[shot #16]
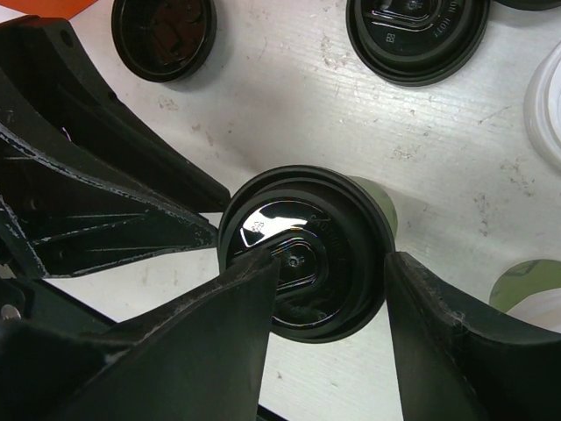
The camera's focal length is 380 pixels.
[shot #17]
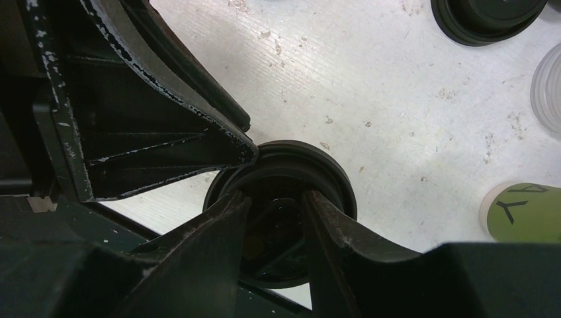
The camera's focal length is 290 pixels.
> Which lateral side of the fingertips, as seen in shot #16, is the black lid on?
Left.
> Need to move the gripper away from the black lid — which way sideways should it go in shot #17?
Left.
